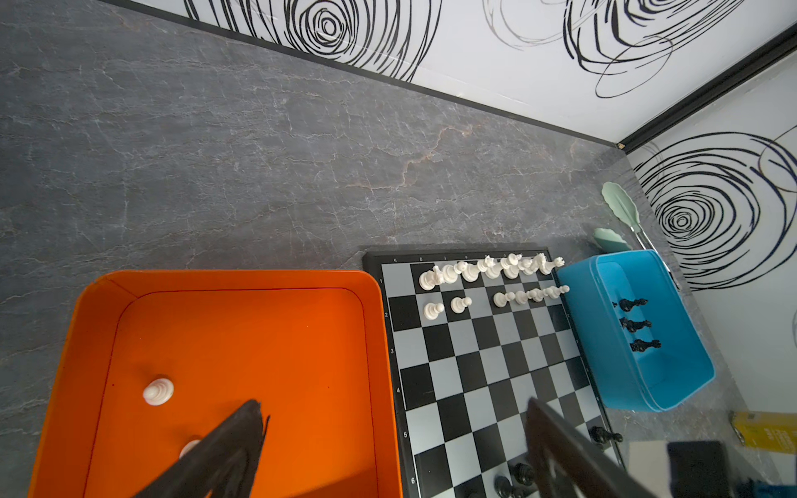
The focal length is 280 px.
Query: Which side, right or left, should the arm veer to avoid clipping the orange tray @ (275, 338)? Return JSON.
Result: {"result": "right"}
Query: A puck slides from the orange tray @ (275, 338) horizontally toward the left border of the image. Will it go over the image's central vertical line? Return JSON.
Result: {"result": "no"}
